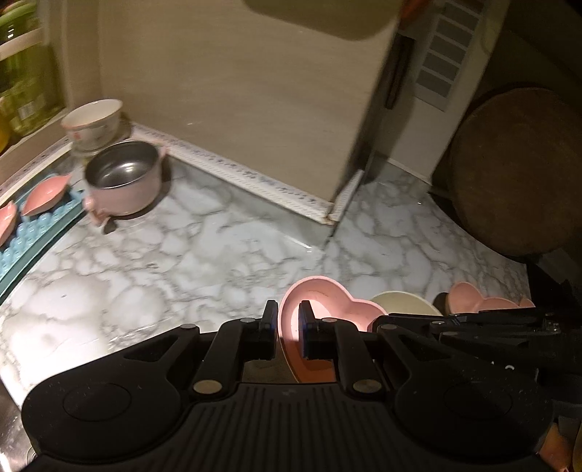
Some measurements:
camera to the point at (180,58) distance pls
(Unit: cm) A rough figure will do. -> The camera is 28 cm from the point at (180,58).
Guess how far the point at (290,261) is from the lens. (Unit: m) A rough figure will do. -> Maybe 0.37 m.
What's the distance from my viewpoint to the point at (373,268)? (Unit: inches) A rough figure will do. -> Roughly 15 in.
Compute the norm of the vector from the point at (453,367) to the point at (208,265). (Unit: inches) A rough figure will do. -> Roughly 12 in in a straight line.
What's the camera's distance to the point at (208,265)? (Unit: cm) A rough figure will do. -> It's about 34 cm away.
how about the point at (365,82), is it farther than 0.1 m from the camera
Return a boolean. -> true
